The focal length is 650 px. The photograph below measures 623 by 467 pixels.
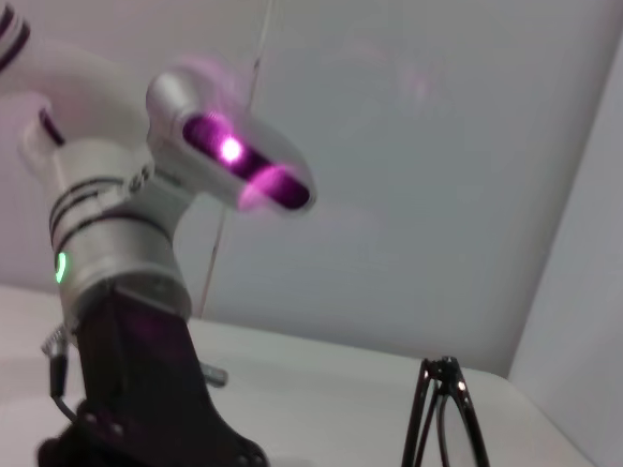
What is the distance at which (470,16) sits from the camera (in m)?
0.736

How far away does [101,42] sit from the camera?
659 mm

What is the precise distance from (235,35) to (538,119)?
0.376m

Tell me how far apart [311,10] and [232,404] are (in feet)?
1.356

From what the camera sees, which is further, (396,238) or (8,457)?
(396,238)

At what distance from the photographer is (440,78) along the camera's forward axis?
74.9cm

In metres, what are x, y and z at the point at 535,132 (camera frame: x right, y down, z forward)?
(0.274, -0.124, 0.793)

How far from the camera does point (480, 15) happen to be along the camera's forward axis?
2.421 ft

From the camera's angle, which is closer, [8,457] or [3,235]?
[8,457]

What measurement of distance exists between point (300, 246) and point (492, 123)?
274mm

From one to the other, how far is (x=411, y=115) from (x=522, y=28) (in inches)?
6.40

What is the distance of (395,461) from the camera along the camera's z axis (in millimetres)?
587

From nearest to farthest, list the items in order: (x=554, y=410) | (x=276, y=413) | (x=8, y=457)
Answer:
(x=8, y=457) < (x=276, y=413) < (x=554, y=410)

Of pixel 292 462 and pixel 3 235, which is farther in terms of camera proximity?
pixel 3 235

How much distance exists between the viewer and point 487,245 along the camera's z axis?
32.54 inches

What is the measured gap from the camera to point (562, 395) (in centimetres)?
75.1

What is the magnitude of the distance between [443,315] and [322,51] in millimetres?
366

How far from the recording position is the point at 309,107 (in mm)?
725

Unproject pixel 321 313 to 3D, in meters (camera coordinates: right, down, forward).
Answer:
(0.012, 0.099, 0.800)

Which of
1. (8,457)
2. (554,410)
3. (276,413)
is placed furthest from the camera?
(554,410)

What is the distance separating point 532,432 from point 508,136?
0.345m

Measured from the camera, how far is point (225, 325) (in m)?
0.774

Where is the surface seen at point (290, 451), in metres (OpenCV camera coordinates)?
(-0.018, 0.182, 0.541)
